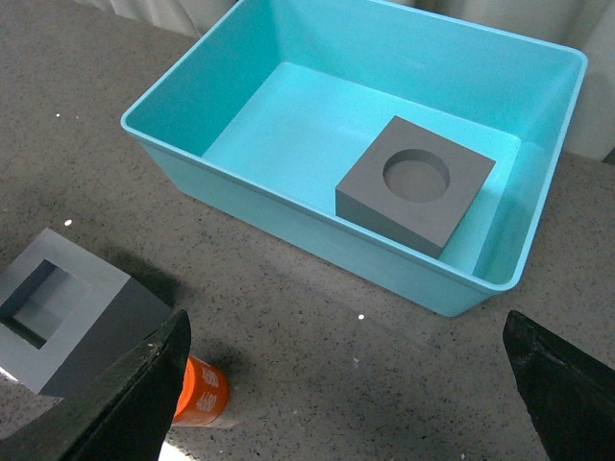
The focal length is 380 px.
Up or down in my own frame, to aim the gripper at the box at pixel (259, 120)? down
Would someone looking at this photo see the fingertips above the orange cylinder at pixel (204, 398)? yes
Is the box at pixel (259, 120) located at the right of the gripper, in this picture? no
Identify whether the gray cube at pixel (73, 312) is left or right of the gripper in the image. left
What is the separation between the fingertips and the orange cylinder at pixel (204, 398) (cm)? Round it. 19
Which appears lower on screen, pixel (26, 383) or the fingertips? pixel (26, 383)
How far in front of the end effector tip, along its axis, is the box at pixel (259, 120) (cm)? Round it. 37
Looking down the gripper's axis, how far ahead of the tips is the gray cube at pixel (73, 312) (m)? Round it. 0.11
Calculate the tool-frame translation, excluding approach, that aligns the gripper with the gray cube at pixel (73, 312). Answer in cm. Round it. left: 16, down: 10
